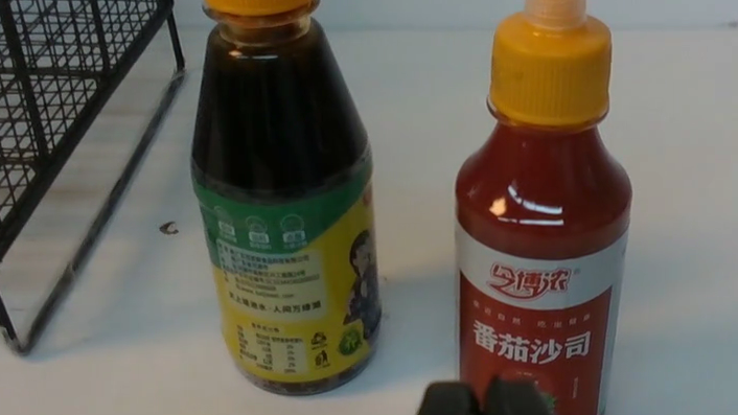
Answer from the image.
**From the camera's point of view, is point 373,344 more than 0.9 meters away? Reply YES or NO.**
NO

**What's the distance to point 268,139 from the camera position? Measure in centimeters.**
27.7 centimeters

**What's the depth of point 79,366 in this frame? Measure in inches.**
14.3 inches

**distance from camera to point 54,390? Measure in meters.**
0.352 meters

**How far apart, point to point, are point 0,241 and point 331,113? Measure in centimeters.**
15.1 centimeters

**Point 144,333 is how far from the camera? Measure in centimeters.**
37.5 centimeters

